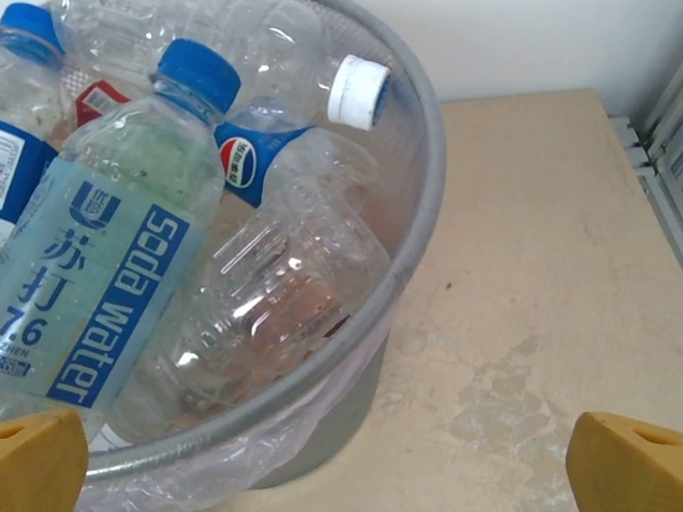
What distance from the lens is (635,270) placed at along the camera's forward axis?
47.0 cm

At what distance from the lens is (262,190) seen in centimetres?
25.7

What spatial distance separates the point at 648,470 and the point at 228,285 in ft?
0.495

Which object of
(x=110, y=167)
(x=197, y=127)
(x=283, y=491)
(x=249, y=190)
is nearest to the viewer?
(x=110, y=167)

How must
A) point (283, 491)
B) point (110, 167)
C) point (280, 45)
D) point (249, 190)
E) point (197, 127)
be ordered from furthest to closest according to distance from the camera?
point (283, 491) > point (249, 190) > point (280, 45) > point (197, 127) > point (110, 167)

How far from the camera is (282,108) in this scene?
234mm

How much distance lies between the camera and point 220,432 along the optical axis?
146 millimetres

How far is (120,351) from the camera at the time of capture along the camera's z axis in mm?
176

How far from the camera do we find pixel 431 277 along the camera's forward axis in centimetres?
48.0

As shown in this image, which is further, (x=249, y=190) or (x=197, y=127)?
(x=249, y=190)

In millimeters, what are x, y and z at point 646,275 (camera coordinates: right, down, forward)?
(286, 19, 466)

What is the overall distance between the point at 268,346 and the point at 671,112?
576 millimetres

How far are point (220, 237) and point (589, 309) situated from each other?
0.380m

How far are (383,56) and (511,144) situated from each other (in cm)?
37.2

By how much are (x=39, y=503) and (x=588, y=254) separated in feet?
1.635

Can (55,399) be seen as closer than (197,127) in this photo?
Yes

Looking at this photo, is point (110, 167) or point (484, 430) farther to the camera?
point (484, 430)

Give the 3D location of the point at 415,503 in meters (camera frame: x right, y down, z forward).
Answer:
(0.058, 0.192, 0.379)

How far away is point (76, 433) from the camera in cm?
9.0

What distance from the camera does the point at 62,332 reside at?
0.534ft

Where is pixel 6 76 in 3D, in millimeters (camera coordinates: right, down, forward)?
(-155, -83, 219)

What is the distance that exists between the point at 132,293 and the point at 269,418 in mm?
68

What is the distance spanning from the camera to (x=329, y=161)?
0.820ft
